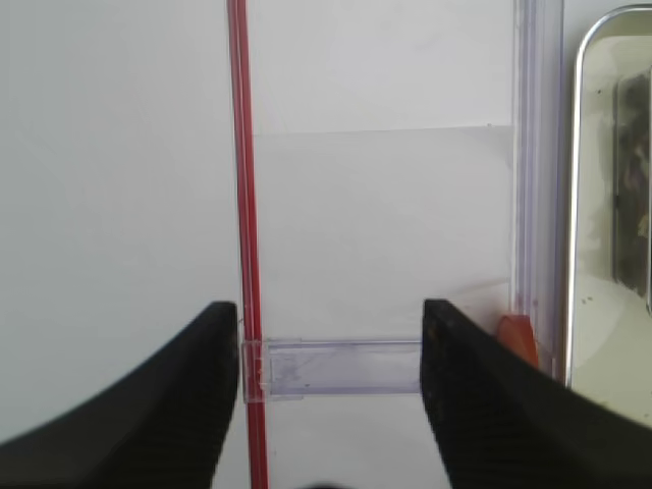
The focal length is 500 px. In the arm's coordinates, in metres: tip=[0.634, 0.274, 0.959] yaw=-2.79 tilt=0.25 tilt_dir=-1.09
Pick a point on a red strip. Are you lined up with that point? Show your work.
Red strip: at (240, 80)
Going straight down, the gripper lands at: (336, 228)
Offset right in the picture ≈ -0.055 m
Offset up in the picture ≈ 0.087 m
Picture right, in the arm's axes = (cos(yaw), sin(yaw)) = (cos(-2.79), sin(-2.79)) = (-0.939, -0.344)
Picture up, in the arm's axes = (-sin(yaw), cos(yaw)) = (0.344, -0.939)
Move = offset right × picture right + offset up × picture up = -0.055 × (-0.939, -0.344) + 0.087 × (0.344, -0.939) = (0.082, -0.063) m
New position = tip + move = (0.634, 0.274) + (0.082, -0.063) = (0.716, 0.211) m
Length of the move = √(0.082² + (-0.063)²) = 0.103 m
Lined up (within 0.02 m)? 0.103 ≥ 0.02, so no
